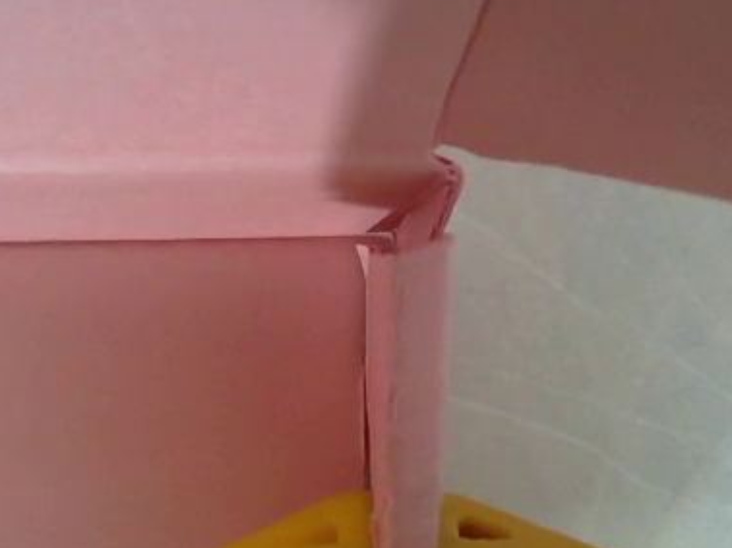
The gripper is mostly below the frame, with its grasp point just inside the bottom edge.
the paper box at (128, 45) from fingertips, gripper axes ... Left: 3.5 cm; up: 5.3 cm; forward: 3.2 cm
